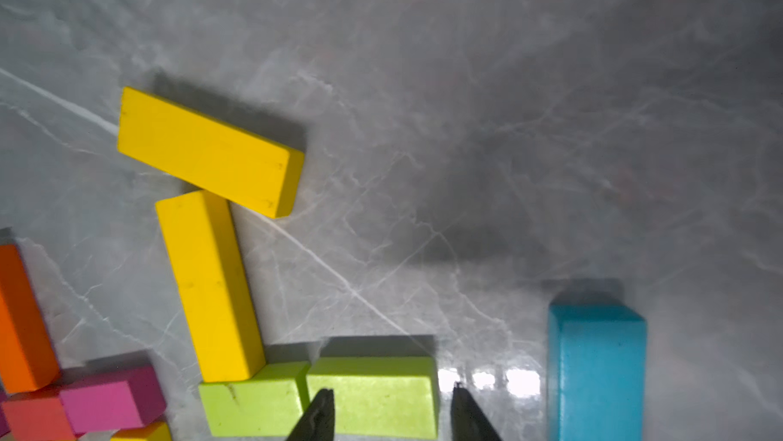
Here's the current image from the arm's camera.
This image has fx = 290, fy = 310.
* **the tilted yellow block at (209, 153) lateral offset from jaws (inches):** left 3.2
* **the blue block at (596, 390) lateral offset from the jaws (inches):** right 3.2
* **the tilted yellow block at (209, 153) forward offset from fingertips along the gripper's pointing direction (inches):** 2.9
* **Aim at the tilted yellow block at (209, 153) image vertical direction:** up
